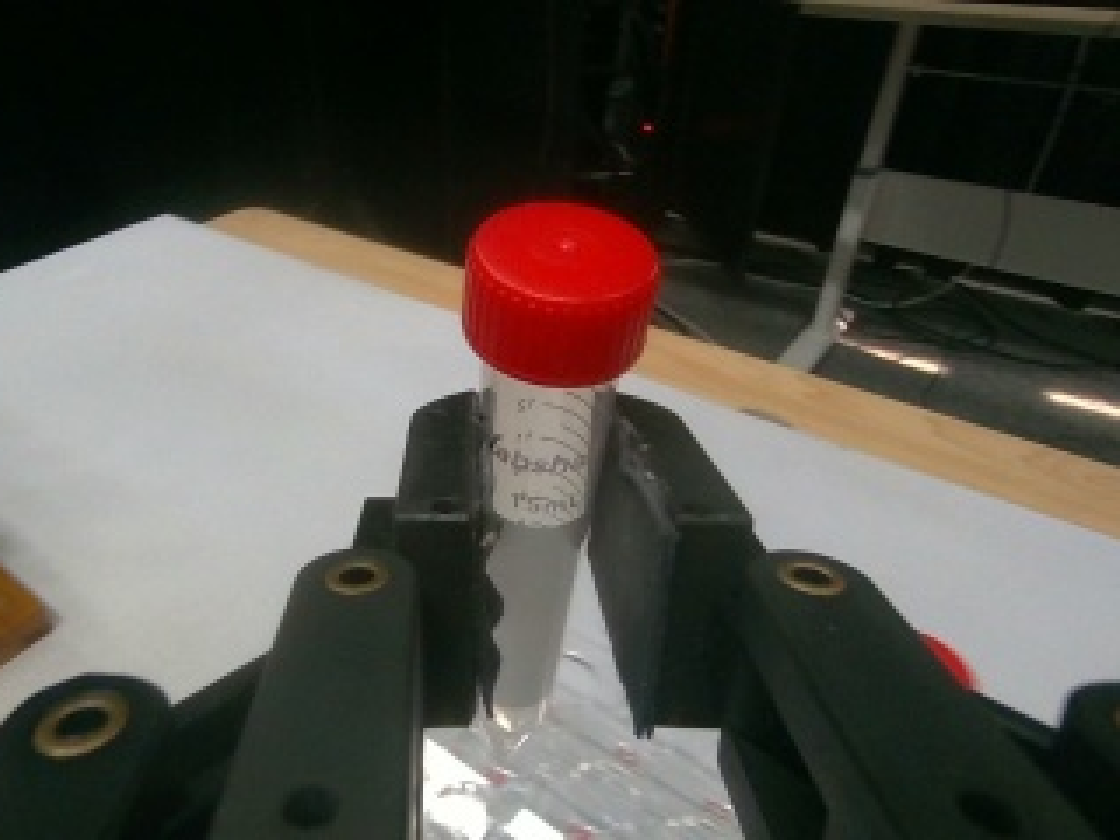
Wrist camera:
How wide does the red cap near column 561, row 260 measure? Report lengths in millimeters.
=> The red cap near column 561, row 260: about 17 mm.
